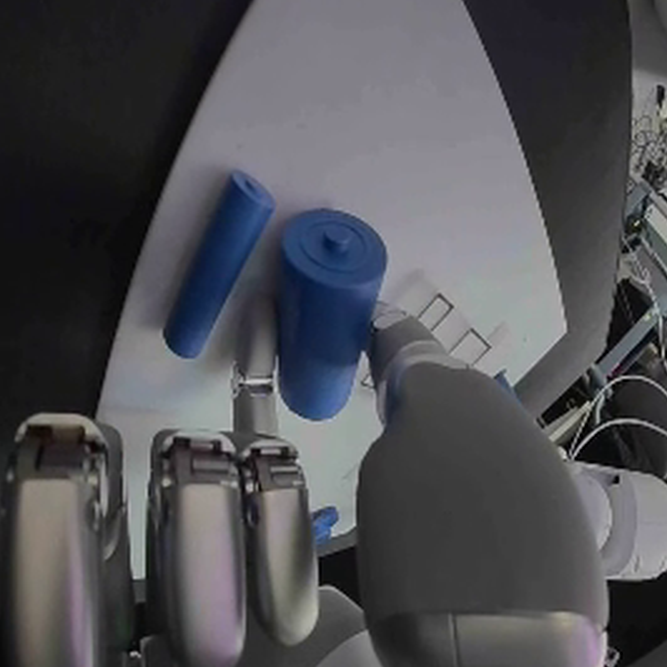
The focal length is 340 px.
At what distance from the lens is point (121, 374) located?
0.361ft

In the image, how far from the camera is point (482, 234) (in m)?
0.164

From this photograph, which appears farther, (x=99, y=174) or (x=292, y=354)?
(x=292, y=354)

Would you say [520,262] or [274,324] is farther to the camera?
[520,262]

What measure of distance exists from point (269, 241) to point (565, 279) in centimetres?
26.7

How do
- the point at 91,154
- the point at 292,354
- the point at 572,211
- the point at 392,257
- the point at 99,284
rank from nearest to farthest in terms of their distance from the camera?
the point at 91,154 < the point at 99,284 < the point at 292,354 < the point at 392,257 < the point at 572,211

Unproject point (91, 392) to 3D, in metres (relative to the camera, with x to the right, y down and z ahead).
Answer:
(-0.096, 0.016, 0.112)

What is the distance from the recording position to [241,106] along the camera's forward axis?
0.081 meters

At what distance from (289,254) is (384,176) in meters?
0.044

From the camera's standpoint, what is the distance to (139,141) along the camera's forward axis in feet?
0.247

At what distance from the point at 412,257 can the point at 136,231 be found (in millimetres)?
112

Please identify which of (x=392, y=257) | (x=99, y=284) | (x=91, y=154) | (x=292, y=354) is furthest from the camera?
(x=392, y=257)

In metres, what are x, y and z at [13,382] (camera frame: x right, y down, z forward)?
(-0.117, 0.010, 0.089)

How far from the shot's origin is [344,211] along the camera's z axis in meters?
0.119

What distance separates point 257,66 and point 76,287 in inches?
2.91

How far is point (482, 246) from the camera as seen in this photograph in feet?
0.561

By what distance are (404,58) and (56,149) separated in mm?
99

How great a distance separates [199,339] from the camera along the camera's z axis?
10.1 centimetres

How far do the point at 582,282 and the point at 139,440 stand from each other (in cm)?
37.7

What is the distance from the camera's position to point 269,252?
0.375ft

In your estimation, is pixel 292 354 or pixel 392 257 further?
pixel 392 257

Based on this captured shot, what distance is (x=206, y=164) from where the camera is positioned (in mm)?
86

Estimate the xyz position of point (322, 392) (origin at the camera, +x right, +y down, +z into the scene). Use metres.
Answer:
(-0.004, 0.018, 0.125)
